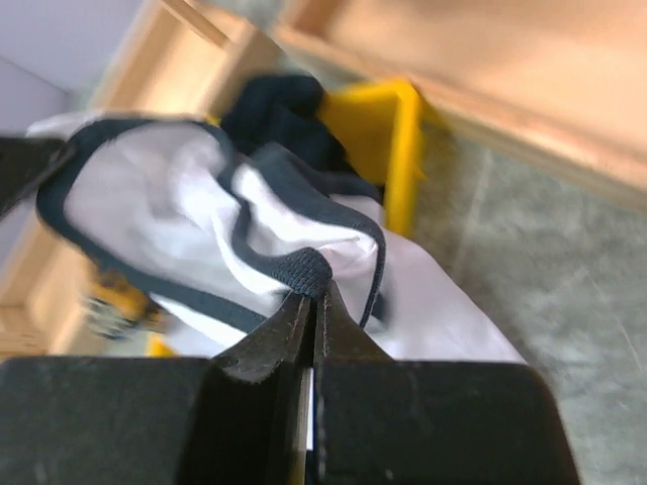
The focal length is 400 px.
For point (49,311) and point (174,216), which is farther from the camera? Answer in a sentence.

Point (49,311), it's more distant.

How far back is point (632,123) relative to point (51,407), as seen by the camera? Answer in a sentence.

That's about 23.8 cm.

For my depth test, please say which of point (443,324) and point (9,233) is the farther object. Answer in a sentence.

I'd go with point (9,233).

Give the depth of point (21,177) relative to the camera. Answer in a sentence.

It's about 21.9 cm away.

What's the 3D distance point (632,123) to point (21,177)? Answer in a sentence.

I get 38.6 cm.

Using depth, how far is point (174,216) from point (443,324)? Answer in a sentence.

It's about 17.9 cm.

